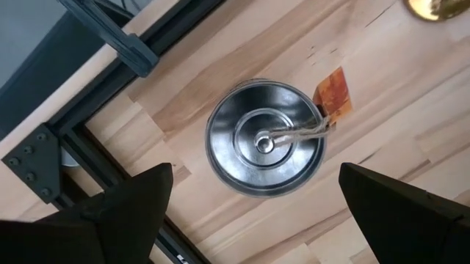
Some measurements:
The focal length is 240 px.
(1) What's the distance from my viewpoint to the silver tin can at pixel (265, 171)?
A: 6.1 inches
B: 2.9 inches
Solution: A
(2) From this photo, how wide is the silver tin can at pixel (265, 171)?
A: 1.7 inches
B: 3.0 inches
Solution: B
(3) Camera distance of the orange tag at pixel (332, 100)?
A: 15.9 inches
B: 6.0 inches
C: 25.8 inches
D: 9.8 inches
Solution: B
